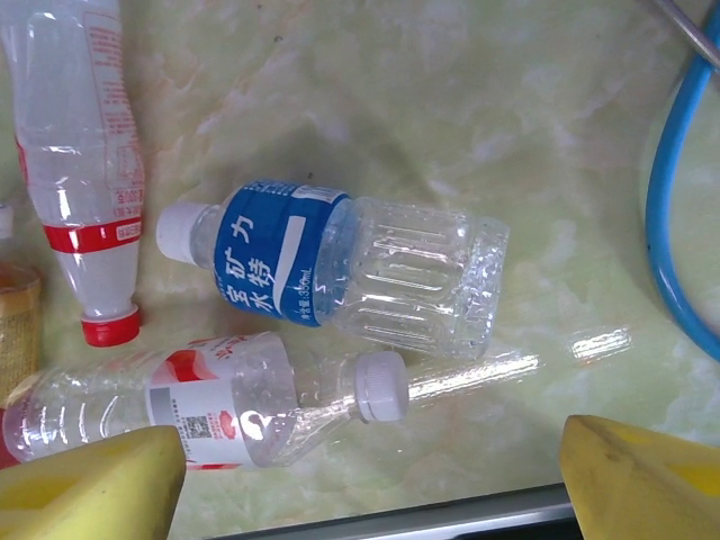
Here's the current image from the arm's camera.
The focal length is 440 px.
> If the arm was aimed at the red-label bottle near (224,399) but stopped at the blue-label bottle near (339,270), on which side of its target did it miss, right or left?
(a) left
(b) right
b
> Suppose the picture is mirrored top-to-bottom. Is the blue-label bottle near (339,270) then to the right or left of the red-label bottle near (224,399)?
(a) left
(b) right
b
